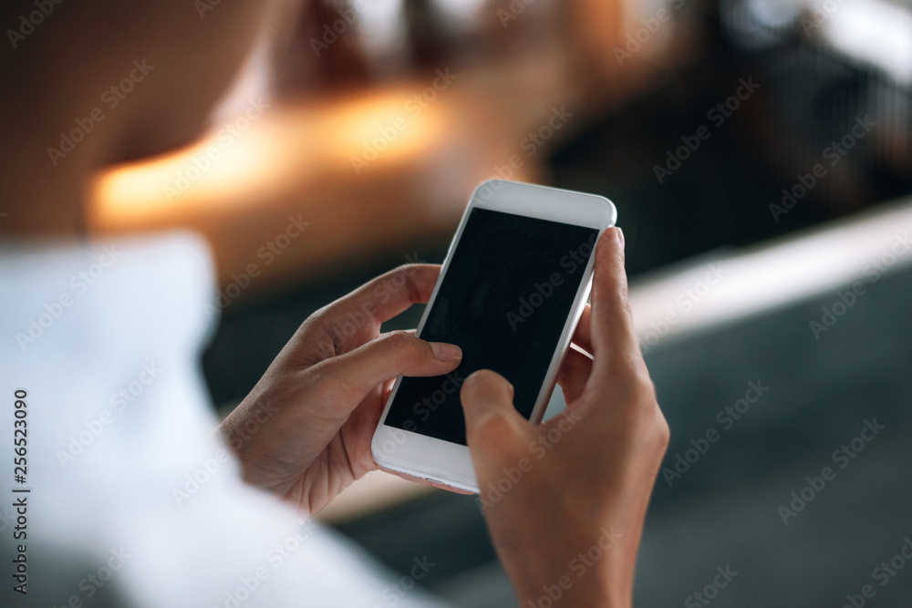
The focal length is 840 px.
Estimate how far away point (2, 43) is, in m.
0.467
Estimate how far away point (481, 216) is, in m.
0.370
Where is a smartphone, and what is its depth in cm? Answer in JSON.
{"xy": [496, 319], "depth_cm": 34.8}
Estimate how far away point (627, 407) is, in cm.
28.5
